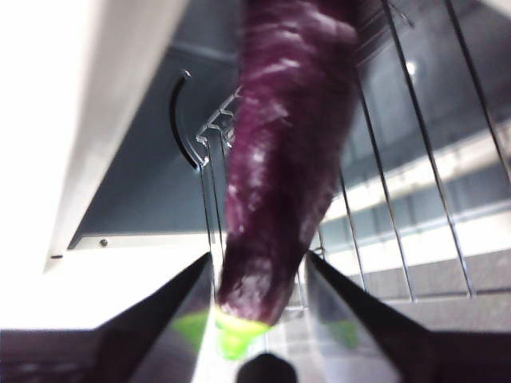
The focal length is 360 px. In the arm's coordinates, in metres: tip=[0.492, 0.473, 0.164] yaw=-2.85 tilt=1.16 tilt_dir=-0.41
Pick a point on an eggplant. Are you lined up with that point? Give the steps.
Eggplant: pixel (297, 83)
Where the gripper would land if it went straight down: (261, 259)
Error right in the image ≈ 0.033 m
Error up in the image ≈ 0.055 m
Image right, in the arm's axes = (cos(yaw), sin(yaw)) = (cos(-2.85), sin(-2.85)) = (-0.958, -0.287)
Image up, in the arm's axes = (-sin(yaw), cos(yaw)) = (0.287, -0.958)
Move = error right * image right + error up * image up = 0.033 * (-0.958, -0.287) + 0.055 * (0.287, -0.958) = (-0.016, -0.062) m
Goal = tip + move = (0.492, 0.473) + (-0.016, -0.062) = (0.476, 0.411) m
Length of the move = sqrt((-0.016)^2 + (-0.062)^2) = 0.064 m
Lined up (within 0.02 m)? 0.064 >= 0.02, so no
